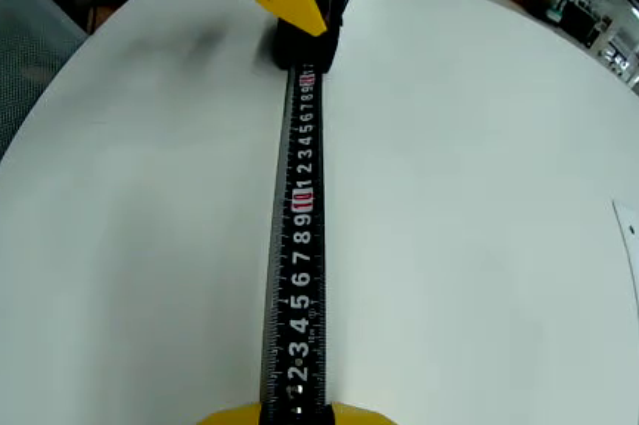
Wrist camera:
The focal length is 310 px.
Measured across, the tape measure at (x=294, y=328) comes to 2.4 cm.
